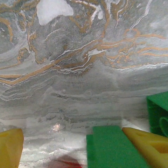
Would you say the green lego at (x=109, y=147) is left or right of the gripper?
Right

